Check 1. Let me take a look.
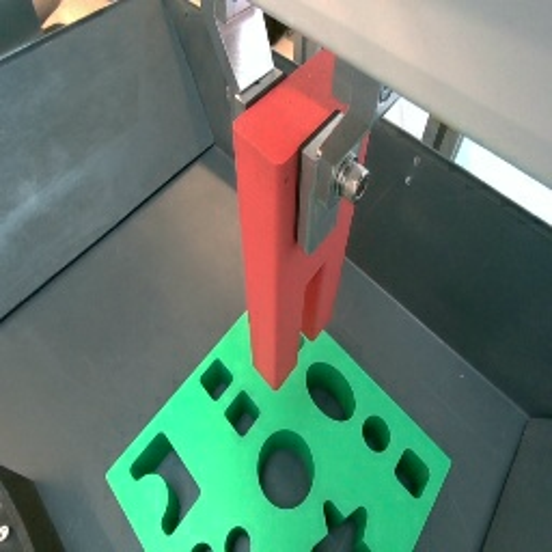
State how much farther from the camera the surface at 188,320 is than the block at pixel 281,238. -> 30.2 cm.
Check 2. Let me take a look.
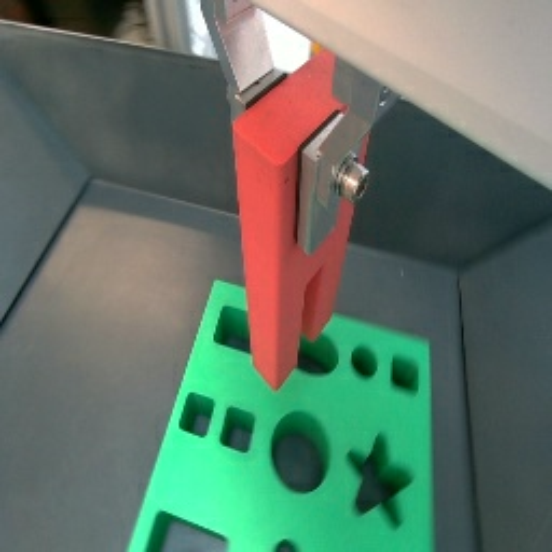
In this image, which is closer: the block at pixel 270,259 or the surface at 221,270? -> The block at pixel 270,259.
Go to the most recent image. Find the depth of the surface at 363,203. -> 42.2 cm.
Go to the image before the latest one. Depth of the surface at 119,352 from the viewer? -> 41.4 cm.
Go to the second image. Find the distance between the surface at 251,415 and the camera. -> 30.9 cm.
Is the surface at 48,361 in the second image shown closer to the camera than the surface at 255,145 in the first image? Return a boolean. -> False
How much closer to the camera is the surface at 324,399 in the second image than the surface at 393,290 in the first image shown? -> 13.4 cm.
